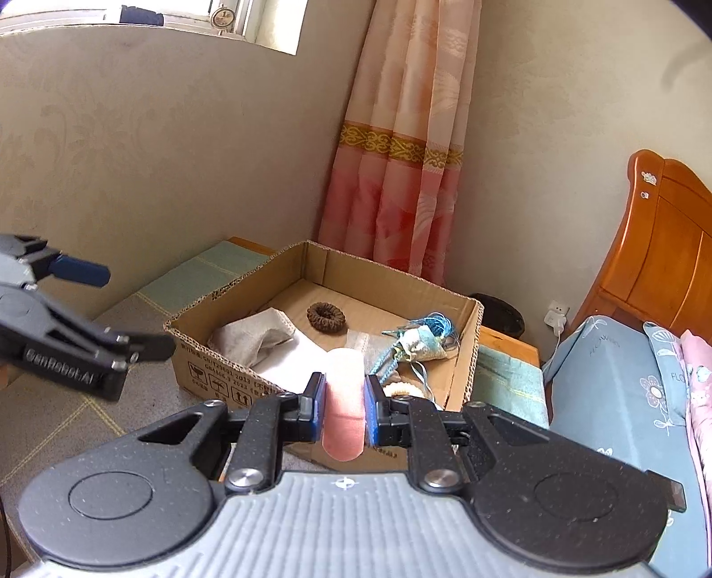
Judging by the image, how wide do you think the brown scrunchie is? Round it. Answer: 0.05 metres.
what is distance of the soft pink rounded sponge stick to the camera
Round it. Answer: 0.13 metres.
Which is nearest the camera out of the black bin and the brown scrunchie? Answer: The brown scrunchie.
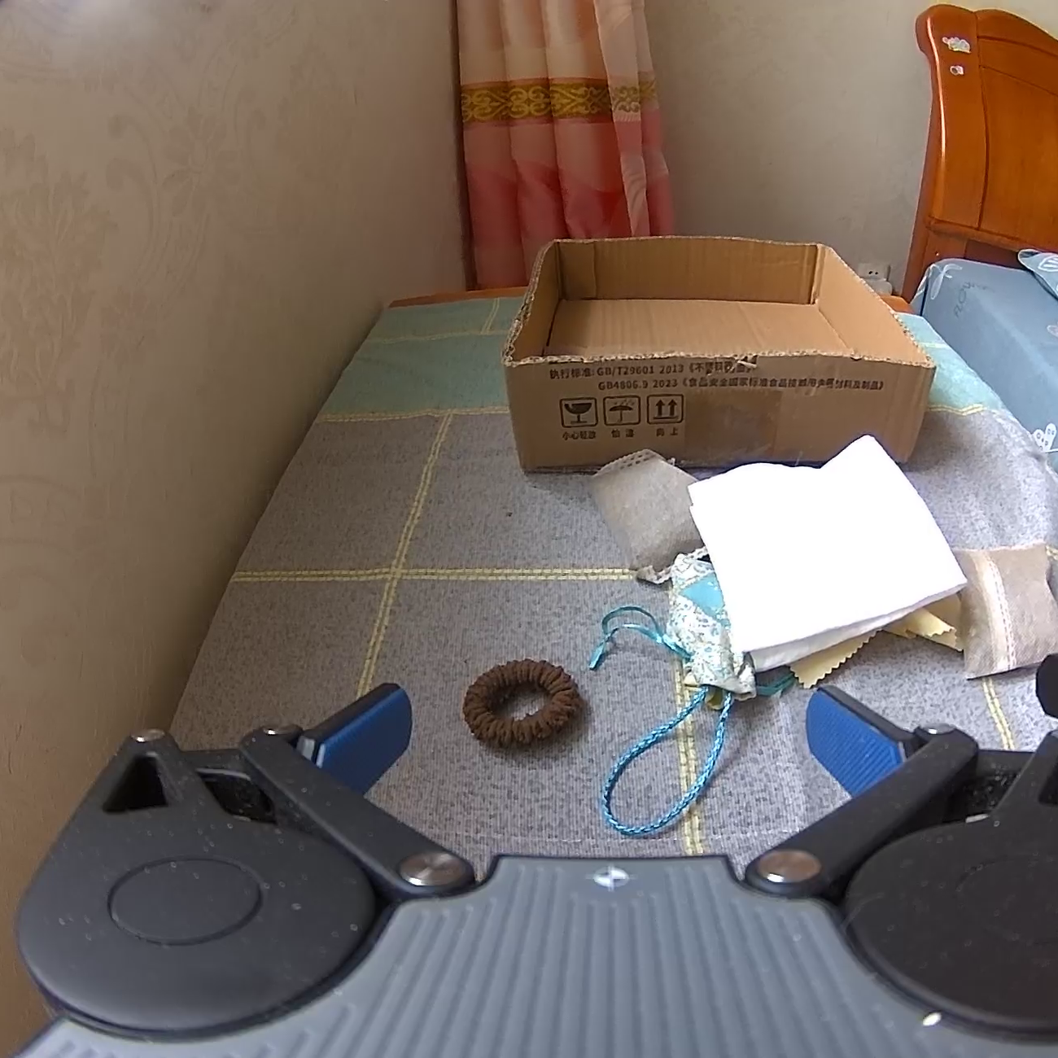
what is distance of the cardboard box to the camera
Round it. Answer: 0.31 metres.
